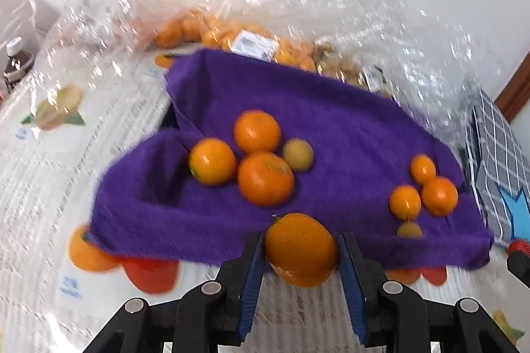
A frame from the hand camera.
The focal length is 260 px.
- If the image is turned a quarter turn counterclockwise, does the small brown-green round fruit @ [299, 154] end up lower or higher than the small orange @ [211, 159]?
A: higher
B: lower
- A
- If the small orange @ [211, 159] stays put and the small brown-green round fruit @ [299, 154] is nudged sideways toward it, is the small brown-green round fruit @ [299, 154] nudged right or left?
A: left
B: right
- A
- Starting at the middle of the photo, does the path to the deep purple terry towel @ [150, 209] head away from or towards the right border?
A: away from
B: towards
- A
